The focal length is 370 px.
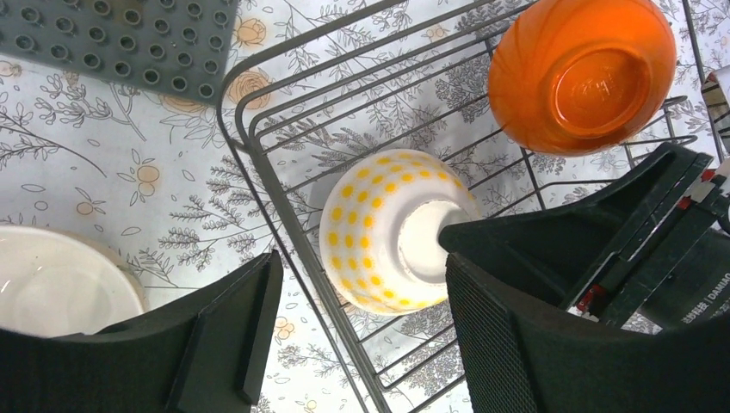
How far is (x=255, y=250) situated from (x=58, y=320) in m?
0.13

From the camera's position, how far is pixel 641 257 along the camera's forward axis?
17.3 cm

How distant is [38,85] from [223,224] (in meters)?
0.13

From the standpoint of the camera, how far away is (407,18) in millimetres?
289

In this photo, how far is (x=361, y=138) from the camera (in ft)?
0.93

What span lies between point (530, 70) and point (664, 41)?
75 mm

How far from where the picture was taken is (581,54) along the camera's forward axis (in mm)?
210

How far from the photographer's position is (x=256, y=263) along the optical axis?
126 mm

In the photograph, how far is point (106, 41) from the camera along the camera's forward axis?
22.1 centimetres

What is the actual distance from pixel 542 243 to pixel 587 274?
0.03 metres

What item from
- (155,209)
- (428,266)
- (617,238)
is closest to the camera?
(617,238)

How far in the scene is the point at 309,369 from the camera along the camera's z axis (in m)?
0.28

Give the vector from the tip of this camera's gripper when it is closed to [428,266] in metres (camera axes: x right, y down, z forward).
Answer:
(0.039, 0.015, 0.073)

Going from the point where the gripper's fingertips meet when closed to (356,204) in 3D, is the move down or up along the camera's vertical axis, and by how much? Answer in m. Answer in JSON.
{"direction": "up", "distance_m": 0.022}

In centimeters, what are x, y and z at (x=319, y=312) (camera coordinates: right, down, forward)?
(-3.6, 7.8, 28.2)

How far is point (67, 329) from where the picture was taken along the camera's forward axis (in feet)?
0.76

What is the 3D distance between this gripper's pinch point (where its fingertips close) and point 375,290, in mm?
79

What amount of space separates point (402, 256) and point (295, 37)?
174 mm

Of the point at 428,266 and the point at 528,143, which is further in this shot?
the point at 528,143

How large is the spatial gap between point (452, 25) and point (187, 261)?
27.3cm

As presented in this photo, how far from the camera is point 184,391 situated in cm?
7.0

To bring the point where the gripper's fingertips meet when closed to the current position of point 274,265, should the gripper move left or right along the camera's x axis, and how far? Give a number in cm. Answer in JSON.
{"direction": "left", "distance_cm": 3.2}

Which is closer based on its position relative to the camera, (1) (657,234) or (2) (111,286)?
(1) (657,234)

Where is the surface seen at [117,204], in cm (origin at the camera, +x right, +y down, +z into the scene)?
(-16.1, -0.4, 23.7)

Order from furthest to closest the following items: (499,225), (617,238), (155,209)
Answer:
(155,209), (499,225), (617,238)

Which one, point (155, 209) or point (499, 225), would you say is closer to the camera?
point (499, 225)

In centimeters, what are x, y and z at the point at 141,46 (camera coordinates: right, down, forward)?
(-14.0, -10.2, 22.7)
